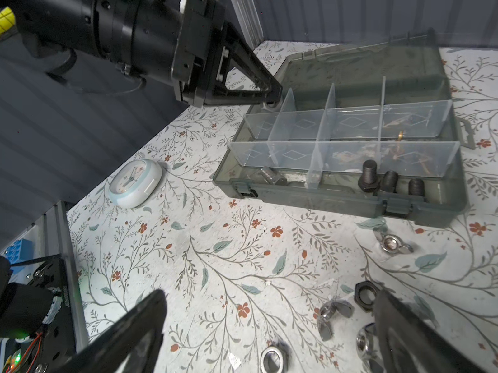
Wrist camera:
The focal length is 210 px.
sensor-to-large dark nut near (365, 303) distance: 20.1 cm
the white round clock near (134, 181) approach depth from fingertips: 29.7 cm
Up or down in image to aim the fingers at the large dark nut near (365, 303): down
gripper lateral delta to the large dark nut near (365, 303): 8.9 cm to the right
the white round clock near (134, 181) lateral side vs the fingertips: left
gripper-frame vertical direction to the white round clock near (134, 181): down
